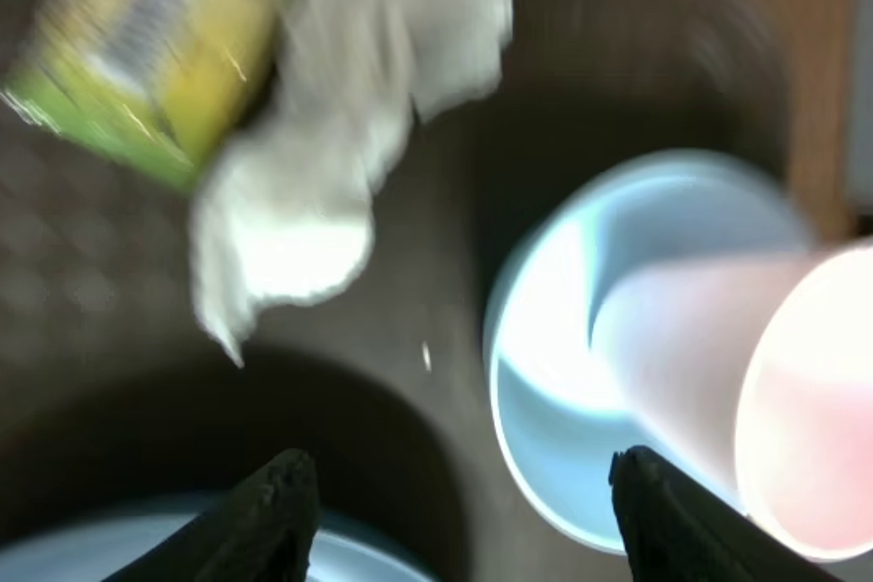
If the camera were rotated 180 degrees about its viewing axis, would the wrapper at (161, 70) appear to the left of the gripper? No
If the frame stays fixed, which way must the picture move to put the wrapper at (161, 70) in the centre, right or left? Right
